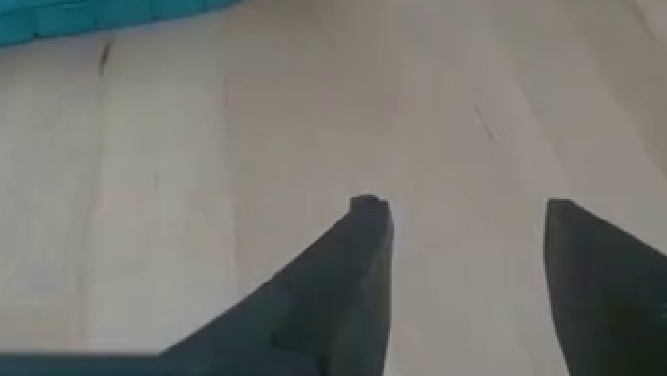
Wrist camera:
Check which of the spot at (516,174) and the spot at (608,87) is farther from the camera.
spot at (608,87)

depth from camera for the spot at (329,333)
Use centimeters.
6.8

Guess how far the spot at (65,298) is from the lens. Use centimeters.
22.0

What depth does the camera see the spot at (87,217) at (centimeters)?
24.0

